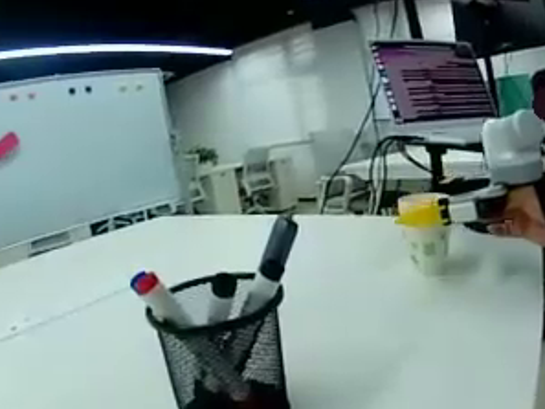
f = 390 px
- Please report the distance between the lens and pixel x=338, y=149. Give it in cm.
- roughly 291.0cm
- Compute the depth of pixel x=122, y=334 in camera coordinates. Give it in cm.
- roughly 41.7cm
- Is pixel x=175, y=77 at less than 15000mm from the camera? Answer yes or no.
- yes
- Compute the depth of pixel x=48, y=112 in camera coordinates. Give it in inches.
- roughly 48.0in
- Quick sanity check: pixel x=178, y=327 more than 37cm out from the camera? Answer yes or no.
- no
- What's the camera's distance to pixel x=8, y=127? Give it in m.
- roughly 1.104m
